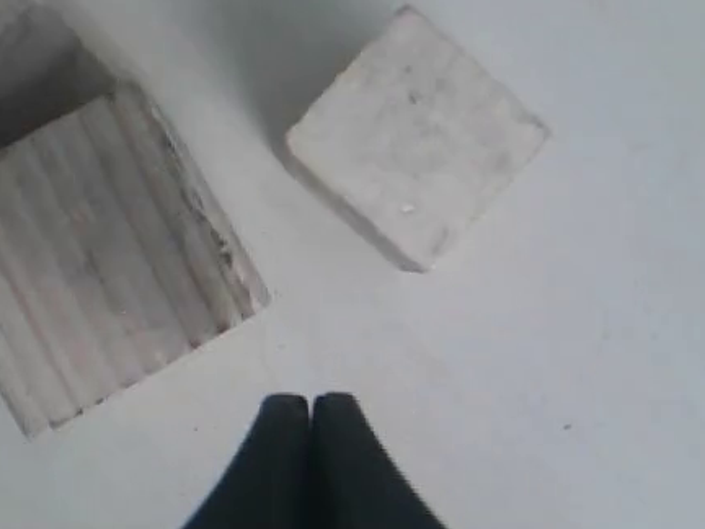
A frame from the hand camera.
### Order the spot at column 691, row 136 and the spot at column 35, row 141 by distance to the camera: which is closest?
the spot at column 35, row 141

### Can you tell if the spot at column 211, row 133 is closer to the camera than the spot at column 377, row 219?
no

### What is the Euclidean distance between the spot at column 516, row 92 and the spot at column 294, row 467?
about 13.3 centimeters

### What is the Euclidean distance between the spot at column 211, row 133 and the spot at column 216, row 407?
about 6.7 centimeters

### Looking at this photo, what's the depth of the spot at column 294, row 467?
about 9.5 centimeters

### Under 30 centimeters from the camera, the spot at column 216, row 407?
yes

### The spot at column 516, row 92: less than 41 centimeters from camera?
yes

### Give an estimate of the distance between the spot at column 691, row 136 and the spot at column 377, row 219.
about 9.3 centimeters

